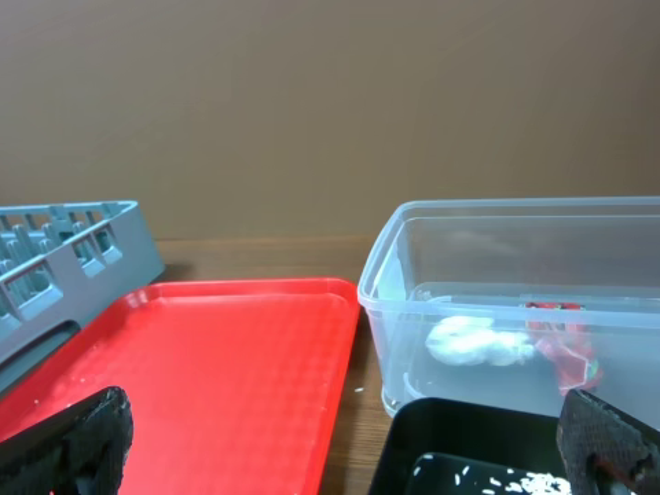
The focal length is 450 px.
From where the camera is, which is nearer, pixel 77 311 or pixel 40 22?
pixel 77 311

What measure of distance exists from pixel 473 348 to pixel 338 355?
0.141m

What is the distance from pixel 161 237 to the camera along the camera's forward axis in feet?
2.385

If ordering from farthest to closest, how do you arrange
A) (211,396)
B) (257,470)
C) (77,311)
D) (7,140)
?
(7,140) → (77,311) → (211,396) → (257,470)

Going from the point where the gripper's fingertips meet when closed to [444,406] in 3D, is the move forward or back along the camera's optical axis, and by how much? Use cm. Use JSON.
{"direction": "forward", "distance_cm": 17.9}

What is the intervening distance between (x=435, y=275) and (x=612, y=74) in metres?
0.295

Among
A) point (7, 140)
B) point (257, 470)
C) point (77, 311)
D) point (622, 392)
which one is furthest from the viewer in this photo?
point (7, 140)

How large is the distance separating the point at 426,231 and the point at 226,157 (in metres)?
0.336

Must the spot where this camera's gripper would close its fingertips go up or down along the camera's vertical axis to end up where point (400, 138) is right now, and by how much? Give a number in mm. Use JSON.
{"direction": "up", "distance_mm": 172}

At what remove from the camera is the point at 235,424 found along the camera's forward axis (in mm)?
342

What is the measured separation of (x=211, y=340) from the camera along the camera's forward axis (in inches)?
17.63

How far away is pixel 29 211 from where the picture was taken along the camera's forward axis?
0.662 metres

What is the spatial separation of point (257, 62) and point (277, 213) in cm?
20.5

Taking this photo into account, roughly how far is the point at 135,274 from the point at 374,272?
373 millimetres

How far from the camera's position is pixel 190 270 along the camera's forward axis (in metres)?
0.611

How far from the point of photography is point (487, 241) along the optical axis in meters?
0.412

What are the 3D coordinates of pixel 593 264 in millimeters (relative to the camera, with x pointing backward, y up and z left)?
(-390, -16, -237)

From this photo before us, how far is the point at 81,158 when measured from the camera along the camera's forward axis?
27.50 inches

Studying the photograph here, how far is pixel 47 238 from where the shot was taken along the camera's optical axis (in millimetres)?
647

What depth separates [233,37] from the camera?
55.5 centimetres

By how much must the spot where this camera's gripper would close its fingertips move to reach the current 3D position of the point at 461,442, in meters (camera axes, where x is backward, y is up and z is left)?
(-0.183, -0.089, -0.080)

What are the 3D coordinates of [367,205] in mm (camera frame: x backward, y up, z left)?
(-610, 57, -53)

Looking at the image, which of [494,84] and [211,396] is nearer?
[211,396]

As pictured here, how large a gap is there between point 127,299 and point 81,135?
30.2 centimetres

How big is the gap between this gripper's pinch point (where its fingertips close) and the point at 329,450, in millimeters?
241

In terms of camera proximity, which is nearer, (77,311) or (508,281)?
(508,281)

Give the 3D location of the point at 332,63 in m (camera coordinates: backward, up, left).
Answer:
(-0.540, 0.223, -0.003)
